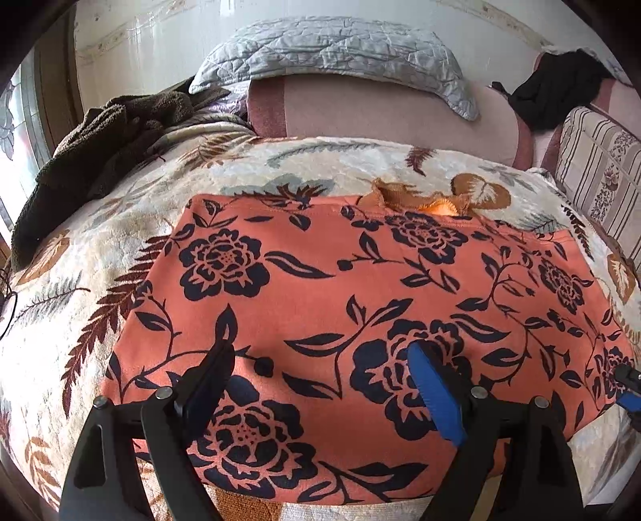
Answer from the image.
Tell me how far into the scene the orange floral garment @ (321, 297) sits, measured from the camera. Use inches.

I'd estimate 6.1 inches.

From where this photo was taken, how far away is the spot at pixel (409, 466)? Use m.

Approximately 0.086 metres.

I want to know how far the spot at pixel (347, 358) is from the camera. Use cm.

It's 12.7 centimetres away.

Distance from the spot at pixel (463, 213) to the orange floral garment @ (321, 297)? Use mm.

Approximately 211 millimetres.

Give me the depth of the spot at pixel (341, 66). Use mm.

Looks like 353 millimetres.

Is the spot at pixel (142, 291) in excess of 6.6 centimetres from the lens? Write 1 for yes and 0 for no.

1

